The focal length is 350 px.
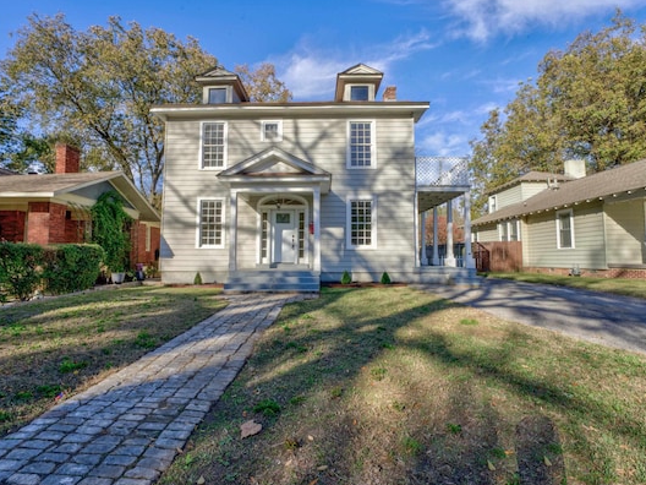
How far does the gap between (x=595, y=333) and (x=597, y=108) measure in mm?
22932

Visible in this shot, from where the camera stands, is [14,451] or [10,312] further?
[10,312]

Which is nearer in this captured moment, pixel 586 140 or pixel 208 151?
pixel 208 151

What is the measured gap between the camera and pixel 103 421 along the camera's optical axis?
265 cm

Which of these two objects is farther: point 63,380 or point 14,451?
point 63,380

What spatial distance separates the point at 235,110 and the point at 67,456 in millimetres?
11832

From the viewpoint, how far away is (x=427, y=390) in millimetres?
3201

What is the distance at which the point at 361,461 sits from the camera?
223 centimetres

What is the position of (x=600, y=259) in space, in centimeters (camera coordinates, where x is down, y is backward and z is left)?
(63, -1425, -1085)

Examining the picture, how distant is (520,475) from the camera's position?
211cm

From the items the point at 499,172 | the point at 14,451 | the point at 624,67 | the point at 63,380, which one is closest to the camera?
the point at 14,451

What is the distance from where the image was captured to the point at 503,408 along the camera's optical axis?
287cm

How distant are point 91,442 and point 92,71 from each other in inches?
928

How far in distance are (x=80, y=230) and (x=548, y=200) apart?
20571mm

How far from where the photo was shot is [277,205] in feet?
40.5

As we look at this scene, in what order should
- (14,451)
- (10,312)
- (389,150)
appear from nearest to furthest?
(14,451), (10,312), (389,150)

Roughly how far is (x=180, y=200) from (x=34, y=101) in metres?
16.1

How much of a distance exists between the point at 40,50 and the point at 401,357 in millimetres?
26139

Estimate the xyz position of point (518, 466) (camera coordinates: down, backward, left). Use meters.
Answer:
(1.34, -2.19, -1.17)

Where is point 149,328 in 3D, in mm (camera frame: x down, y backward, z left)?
(1362, -5547, 2752)

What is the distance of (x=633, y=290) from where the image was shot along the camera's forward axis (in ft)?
31.6

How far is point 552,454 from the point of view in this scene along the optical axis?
230 centimetres

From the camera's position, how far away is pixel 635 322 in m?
6.10
